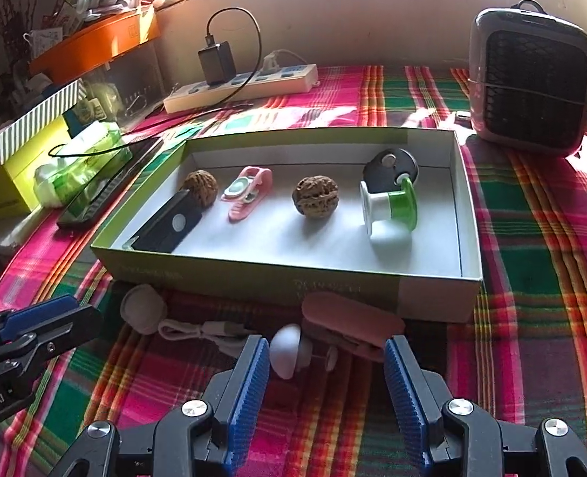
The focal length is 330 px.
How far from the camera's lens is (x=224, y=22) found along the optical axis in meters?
0.543

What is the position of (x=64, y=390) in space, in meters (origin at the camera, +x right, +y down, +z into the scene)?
(-0.156, 0.096, 0.165)

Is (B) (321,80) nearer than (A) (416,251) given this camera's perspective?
No

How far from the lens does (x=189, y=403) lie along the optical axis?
7.8 cm

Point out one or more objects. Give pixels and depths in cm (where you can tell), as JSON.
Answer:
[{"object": "coiled white cable", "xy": [202, 331]}, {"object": "small heater", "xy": [531, 82], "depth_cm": 20.0}, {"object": "pink oblong case", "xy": [353, 317], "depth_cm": 14.3}, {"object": "green-and-white spool", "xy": [388, 212], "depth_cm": 19.1}, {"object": "shallow green-sided box", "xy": [272, 271], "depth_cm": 15.8}, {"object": "white round lid", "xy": [144, 308], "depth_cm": 18.1}]

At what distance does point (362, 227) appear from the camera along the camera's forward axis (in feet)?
0.699

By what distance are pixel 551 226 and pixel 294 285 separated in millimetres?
182

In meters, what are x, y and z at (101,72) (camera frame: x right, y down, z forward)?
(-0.354, -0.305, 0.477)

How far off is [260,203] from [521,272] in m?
0.190

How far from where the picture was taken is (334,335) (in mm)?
146

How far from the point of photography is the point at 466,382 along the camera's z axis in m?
0.128

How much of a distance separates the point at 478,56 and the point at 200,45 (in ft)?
1.834

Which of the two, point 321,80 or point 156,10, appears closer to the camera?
point 321,80

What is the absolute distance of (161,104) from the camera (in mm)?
584

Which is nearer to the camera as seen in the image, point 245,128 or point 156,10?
point 245,128

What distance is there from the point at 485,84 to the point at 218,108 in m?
0.372

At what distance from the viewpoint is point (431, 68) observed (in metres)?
0.467

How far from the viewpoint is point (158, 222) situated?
22.0cm
